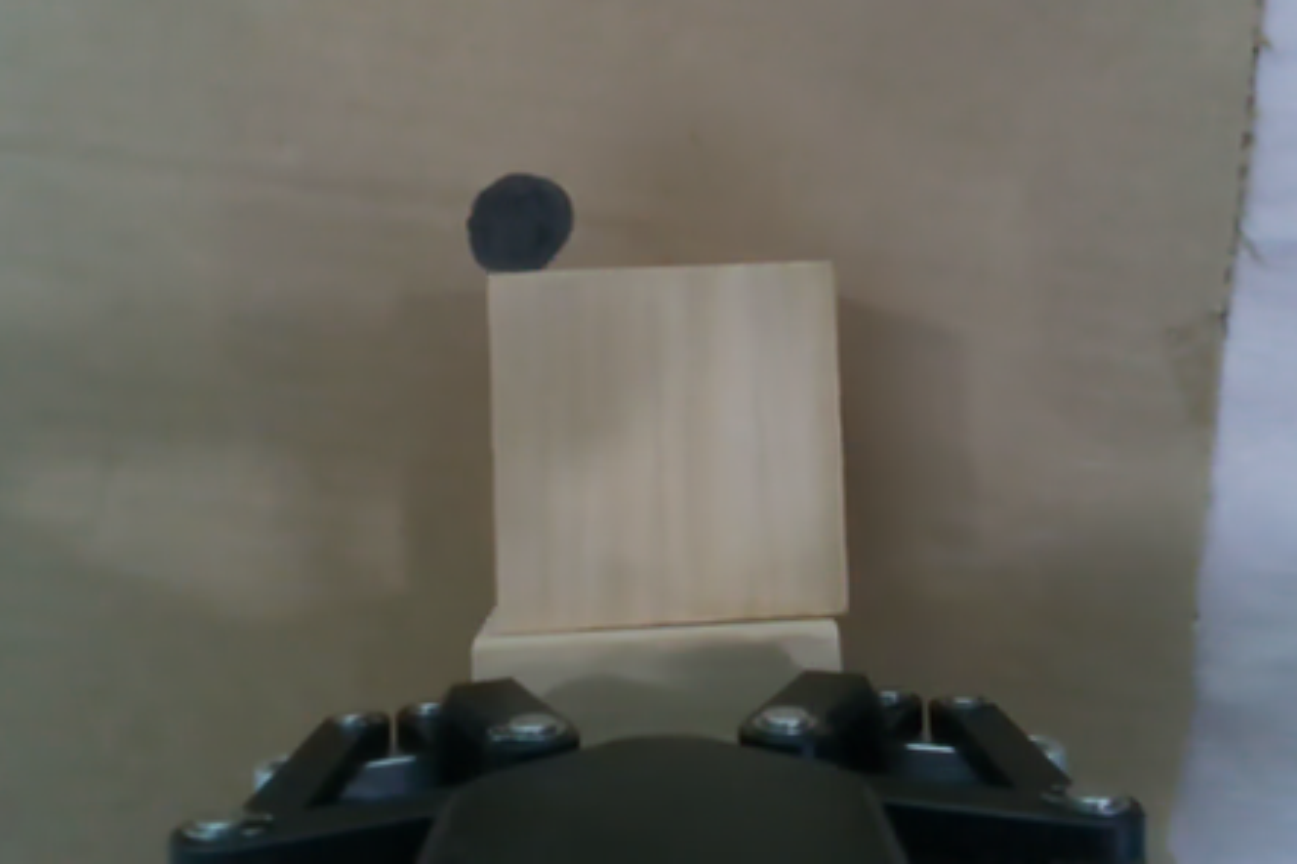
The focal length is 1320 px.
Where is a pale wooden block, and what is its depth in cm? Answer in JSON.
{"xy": [663, 364], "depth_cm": 19.3}
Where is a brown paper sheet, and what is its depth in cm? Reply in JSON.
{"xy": [853, 33], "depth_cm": 28.9}
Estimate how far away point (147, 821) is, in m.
0.274
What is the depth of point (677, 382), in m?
0.193
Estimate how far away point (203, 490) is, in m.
0.277
